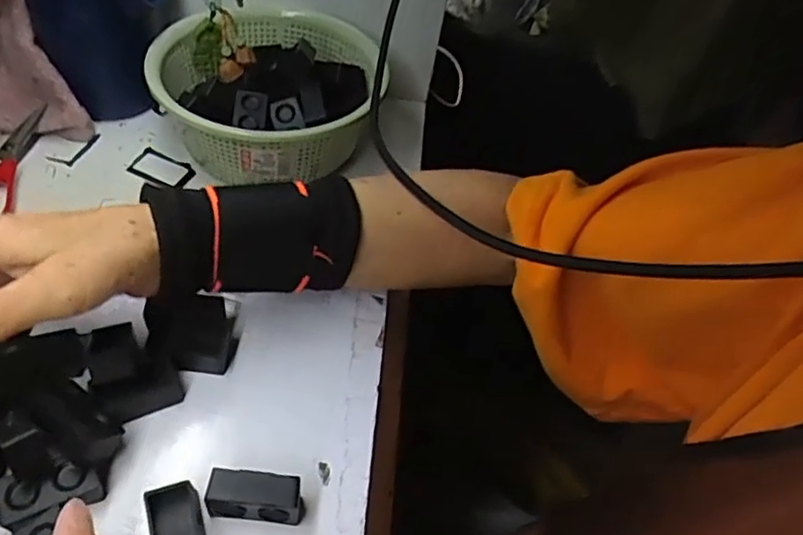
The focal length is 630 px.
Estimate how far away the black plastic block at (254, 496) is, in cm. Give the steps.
Endpoints: (205, 493), (303, 503)
Physical size ≈ 4.6 cm
Apparent size = √((303 − 205)² + (503 − 493)²) = 99 px
Distance from the camera = focal length × physical size / apparent size = 630 × 4.6 / 99 = 29.3 cm
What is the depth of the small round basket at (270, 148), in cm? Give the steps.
Endpoints: (143, 71), (374, 71)
Physical size ≈ 18.1 cm
Apparent size = 374 − 143 = 231 px
Distance from the camera = focal length × physical size / apparent size = 630 × 18.1 / 231 = 49.4 cm
